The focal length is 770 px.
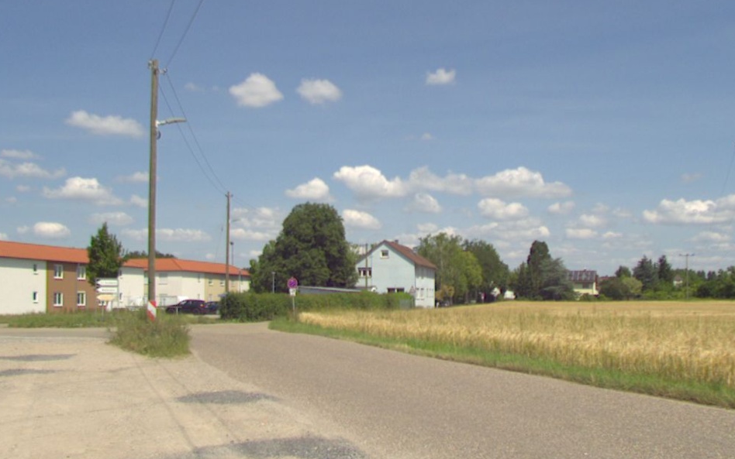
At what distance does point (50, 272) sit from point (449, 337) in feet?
222

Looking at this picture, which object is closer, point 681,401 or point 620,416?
point 620,416

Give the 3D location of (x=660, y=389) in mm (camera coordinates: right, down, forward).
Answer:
(3888, 2080, 10276)

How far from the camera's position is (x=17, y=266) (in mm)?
73612

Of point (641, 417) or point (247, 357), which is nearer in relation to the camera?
point (641, 417)

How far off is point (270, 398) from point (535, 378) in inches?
185

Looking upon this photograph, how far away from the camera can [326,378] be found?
13075mm

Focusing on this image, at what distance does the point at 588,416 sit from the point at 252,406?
4124 millimetres

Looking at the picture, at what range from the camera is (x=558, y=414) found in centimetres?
872

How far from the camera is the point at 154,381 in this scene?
13631mm

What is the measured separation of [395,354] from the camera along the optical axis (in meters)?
19.2

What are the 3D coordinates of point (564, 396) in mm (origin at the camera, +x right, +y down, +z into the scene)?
(2634, 2192, 10344)

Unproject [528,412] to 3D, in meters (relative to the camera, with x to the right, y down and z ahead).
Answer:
(1.84, 2.05, 8.81)

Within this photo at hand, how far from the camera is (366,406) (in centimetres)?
970

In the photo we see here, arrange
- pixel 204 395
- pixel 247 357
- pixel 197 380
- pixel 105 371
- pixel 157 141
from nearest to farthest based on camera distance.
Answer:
pixel 204 395 → pixel 197 380 → pixel 105 371 → pixel 247 357 → pixel 157 141

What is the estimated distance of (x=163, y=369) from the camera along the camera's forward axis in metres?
16.0

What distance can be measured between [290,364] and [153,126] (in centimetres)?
1061

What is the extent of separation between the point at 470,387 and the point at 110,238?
4324 centimetres

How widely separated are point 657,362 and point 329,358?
7.01m

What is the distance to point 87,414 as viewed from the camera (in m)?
9.63

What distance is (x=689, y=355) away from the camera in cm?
1222

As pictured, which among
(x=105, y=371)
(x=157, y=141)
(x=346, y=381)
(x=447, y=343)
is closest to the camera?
(x=346, y=381)

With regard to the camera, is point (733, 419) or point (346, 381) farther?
point (346, 381)
